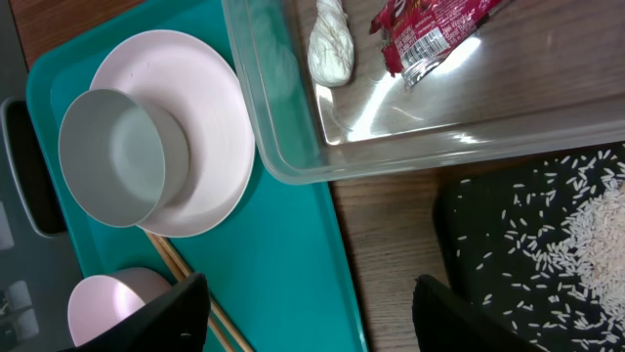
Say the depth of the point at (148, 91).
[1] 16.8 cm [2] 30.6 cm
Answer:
[2]
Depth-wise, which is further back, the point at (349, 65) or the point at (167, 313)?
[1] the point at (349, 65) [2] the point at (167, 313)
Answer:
[1]
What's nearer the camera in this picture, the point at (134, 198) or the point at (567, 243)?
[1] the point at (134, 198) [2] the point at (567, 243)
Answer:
[2]
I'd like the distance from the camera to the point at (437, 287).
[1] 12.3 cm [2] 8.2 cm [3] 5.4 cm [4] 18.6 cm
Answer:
[2]
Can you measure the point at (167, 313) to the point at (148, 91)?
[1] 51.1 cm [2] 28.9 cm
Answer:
[2]
